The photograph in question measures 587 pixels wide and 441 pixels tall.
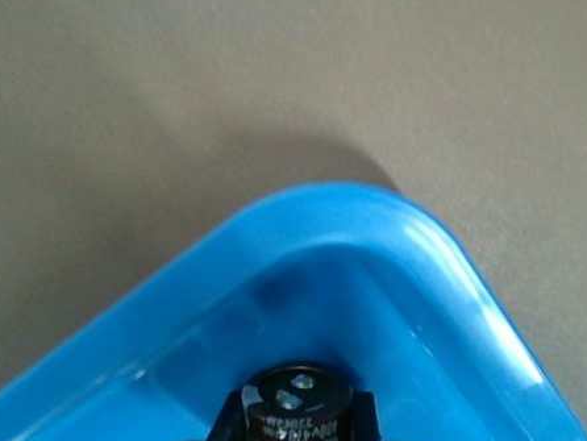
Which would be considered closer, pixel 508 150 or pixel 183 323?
pixel 183 323

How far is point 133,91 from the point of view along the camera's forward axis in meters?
0.134

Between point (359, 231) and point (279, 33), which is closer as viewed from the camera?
point (359, 231)

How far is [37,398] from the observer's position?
121mm

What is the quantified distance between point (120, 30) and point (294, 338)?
0.309 feet

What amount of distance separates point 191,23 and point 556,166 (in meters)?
0.104

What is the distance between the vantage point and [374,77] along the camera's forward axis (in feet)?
0.434

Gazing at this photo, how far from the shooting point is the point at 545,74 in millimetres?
131

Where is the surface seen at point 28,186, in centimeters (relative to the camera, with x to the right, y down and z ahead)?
(-7.0, -0.9, 14.1)

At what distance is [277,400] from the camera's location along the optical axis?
133 mm

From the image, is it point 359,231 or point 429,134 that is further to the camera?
point 429,134

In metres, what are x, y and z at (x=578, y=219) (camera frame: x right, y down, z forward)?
(0.082, 0.000, 0.141)

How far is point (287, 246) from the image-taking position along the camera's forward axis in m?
0.111

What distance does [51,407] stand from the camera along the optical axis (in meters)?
0.121

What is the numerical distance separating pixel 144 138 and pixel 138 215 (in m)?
0.021

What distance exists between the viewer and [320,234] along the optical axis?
110mm

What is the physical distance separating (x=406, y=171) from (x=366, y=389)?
0.224 feet

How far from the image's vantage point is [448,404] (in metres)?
0.156

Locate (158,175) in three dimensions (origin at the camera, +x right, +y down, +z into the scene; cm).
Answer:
(-3.6, -1.2, 13.9)

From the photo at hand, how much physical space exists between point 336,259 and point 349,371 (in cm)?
3.7

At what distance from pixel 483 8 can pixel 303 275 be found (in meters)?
0.085
